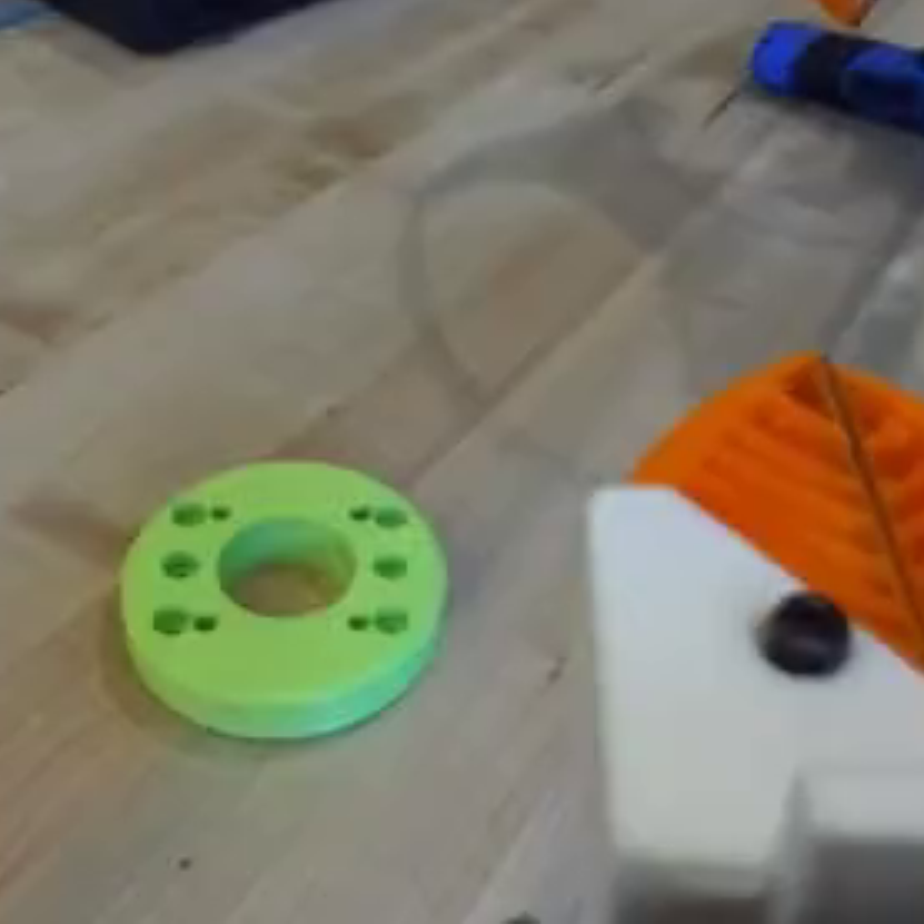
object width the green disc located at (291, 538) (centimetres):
9
